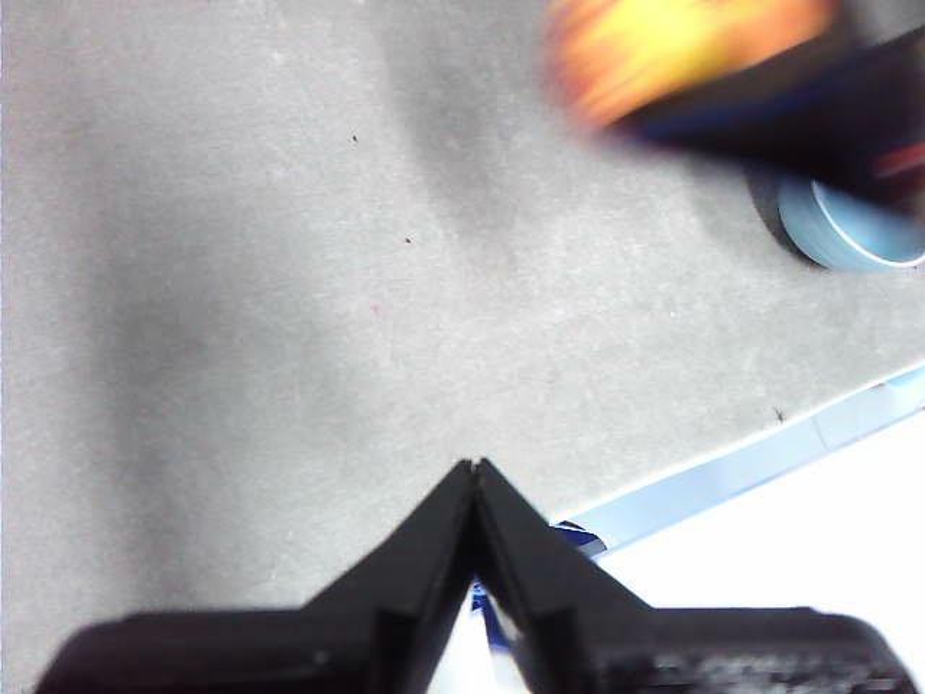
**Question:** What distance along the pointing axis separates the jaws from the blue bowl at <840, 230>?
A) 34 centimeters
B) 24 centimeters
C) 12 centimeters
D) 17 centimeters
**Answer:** A)

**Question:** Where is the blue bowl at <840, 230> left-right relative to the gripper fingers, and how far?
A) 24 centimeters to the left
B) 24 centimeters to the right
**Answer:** B)

